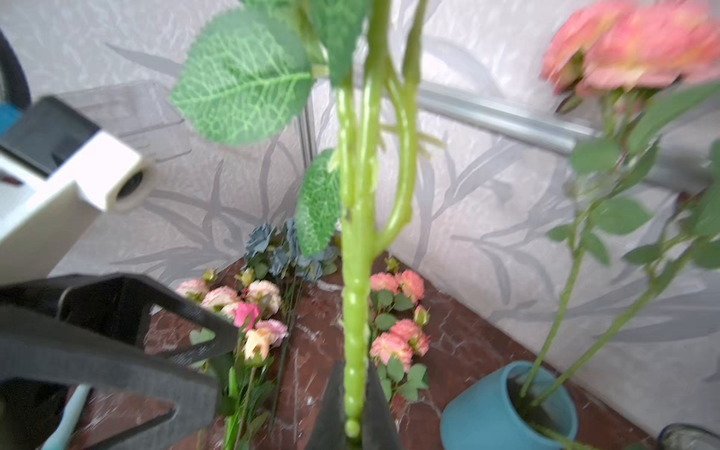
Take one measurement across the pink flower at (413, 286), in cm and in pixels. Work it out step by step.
Real span ~ 6.8 cm
Endpoints: (400, 273), (423, 296)
Apparent span = sqrt((423 - 400)**2 + (296 - 273)**2) = 33 px
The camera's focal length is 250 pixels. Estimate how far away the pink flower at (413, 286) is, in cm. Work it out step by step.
Depth = focal length * real span / apparent span = 250 * 6.8 / 33 = 51.5 cm
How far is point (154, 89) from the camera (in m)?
0.451
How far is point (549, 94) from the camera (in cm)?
33.4
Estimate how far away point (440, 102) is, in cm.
41.0
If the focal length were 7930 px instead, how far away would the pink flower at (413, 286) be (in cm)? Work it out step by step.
Depth = focal length * real span / apparent span = 7930 * 6.8 / 33 = 1634.1 cm
